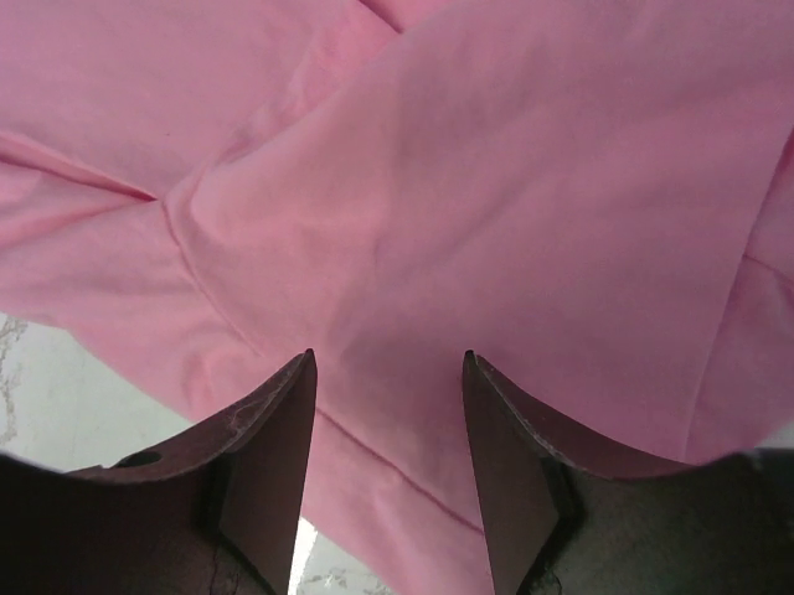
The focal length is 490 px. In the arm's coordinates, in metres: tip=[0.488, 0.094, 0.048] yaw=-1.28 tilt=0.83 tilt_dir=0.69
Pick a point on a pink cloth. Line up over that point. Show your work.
Pink cloth: at (547, 186)
Spot straight below the gripper: (421, 346)
Error right in the image ≈ 0.044 m
Error up in the image ≈ 0.055 m
Image right, in the arm's axes = (cos(yaw), sin(yaw)) = (cos(-1.28), sin(-1.28)) = (0.287, -0.958)
Image up, in the arm's axes = (-sin(yaw), cos(yaw)) = (0.958, 0.287)
Move = error right · image right + error up · image up = 0.044 · (0.287, -0.958) + 0.055 · (0.958, 0.287) = (0.065, -0.026) m
Goal = tip + move = (0.488, 0.094) + (0.065, -0.026) = (0.553, 0.068) m
Length of the move = √(0.065² + (-0.026)²) = 0.070 m
Lined up to begin with (within 0.02 m)? 0.070 ≥ 0.02, so no
